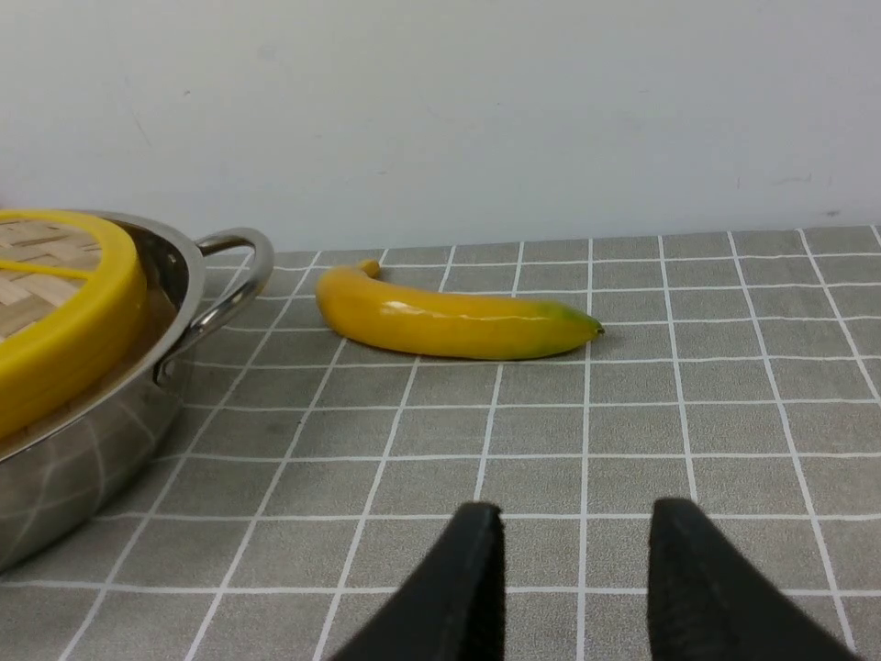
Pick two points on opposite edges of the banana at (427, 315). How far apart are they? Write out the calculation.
True size ~ 16.1 cm
Edges: (315, 290), (572, 348)
Size in pixels = sqrt((572 - 315)**2 + (348 - 290)**2) = 263 px
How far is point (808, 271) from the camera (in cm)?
53.1
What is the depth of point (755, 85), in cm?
52.7
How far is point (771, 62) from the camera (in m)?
0.518
